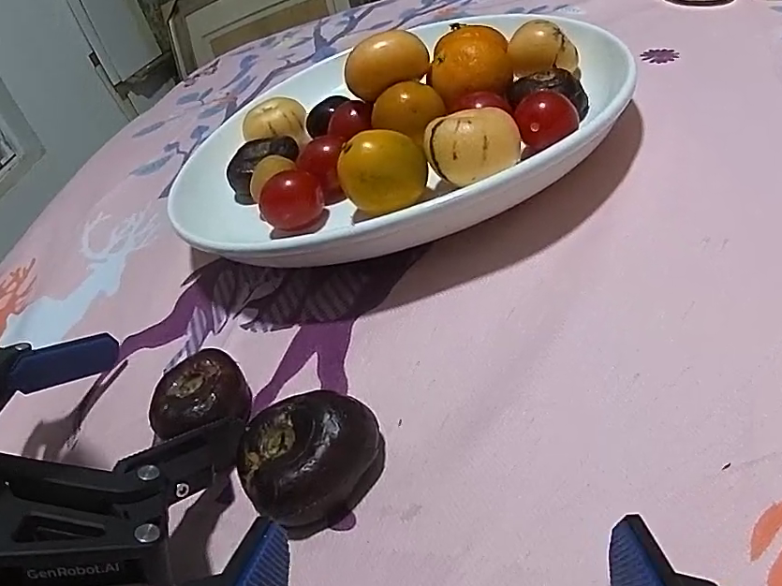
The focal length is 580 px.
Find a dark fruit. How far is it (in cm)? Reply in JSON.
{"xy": [309, 456], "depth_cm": 16.2}
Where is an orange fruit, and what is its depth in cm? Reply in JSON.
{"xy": [471, 58], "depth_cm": 26.0}
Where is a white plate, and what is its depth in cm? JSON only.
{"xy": [205, 211], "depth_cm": 28.2}
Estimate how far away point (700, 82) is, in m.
0.276
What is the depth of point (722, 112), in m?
0.250
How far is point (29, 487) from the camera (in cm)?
13.0
